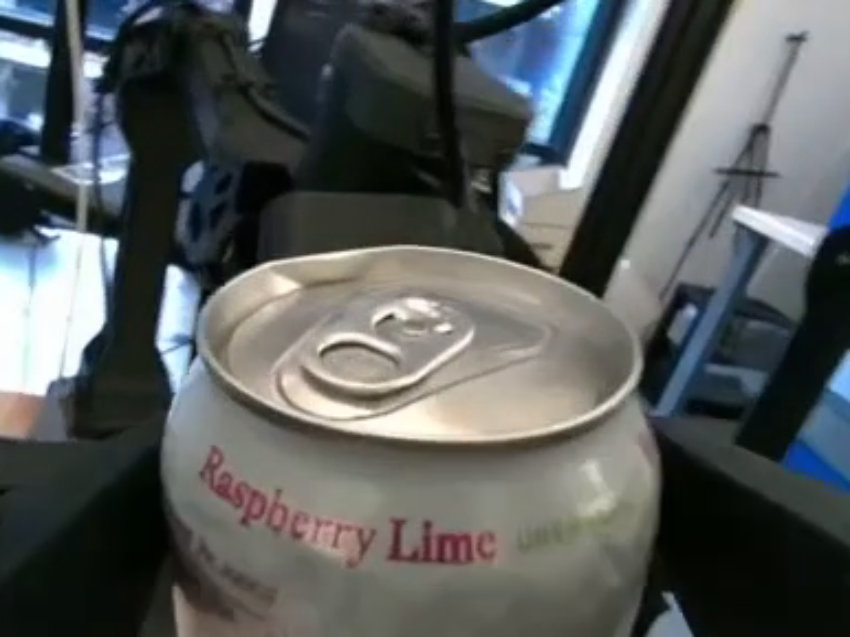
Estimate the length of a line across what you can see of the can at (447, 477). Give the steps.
Actual span ~ 6.0 cm
Endpoints: (164, 477), (659, 477)
Span in the image = 659 - 164 = 495 px
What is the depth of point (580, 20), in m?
3.38
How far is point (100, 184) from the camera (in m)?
0.98
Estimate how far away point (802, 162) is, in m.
3.37
